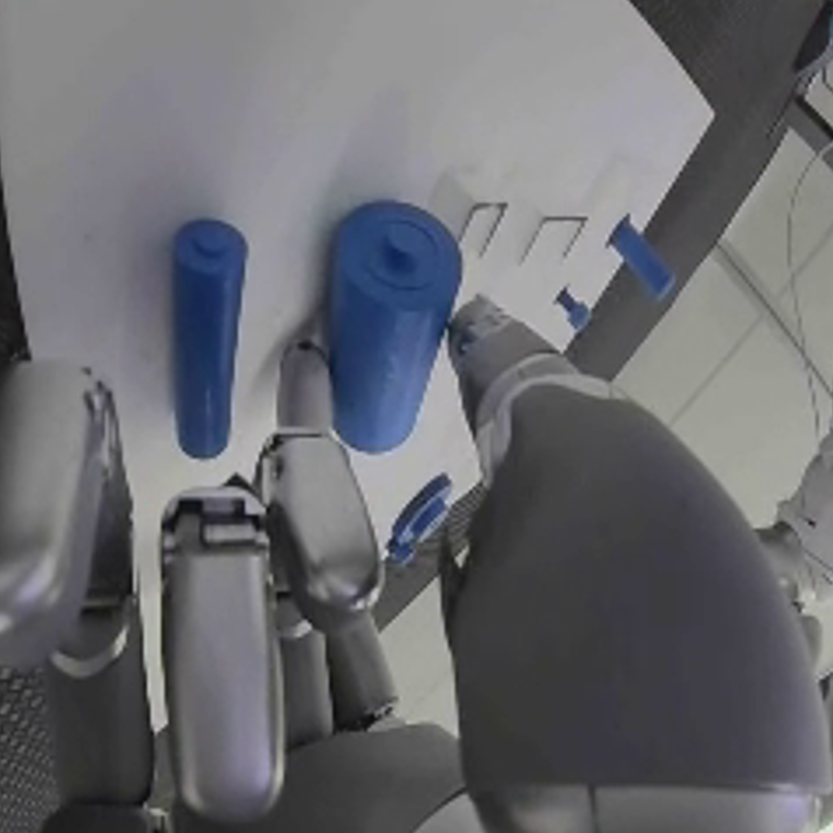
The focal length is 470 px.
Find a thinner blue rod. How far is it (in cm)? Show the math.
Position in the image: (208, 337)
Endpoints: (210, 222), (210, 456)
Apparent size = 456 − 222 = 234 px
Actual size ≈ 4.7 cm
Depth = focal length × actual size ÷ apparent size = 470 × 4.7 ÷ 234 = 9.4 cm
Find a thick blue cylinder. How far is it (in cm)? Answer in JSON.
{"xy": [386, 320], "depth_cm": 11.1}
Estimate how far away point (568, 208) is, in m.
0.200
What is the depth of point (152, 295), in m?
0.089
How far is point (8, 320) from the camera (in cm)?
7.0
